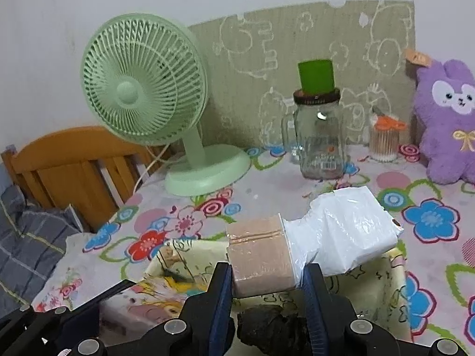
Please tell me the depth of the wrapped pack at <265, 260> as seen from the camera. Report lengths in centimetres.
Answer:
12.0
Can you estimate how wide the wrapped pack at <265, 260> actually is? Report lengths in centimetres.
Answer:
2.6
